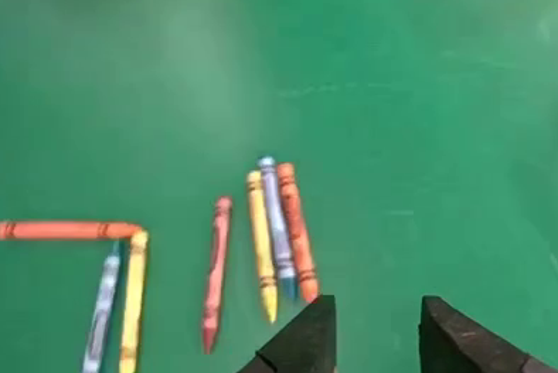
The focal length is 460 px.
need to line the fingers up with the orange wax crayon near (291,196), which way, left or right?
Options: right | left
left
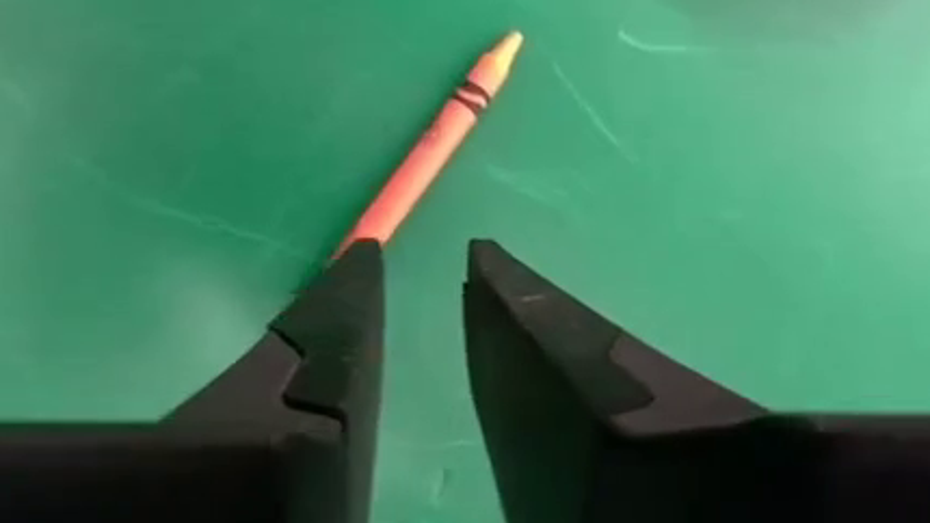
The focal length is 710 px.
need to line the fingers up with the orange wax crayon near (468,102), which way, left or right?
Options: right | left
right
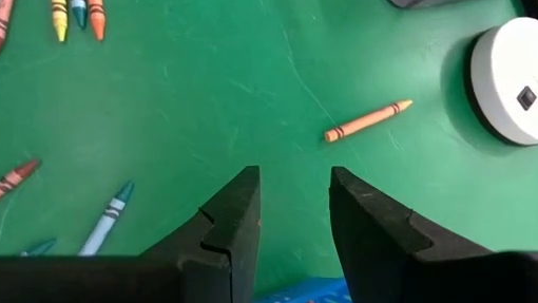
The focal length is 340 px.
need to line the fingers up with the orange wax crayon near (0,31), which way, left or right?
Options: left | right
left
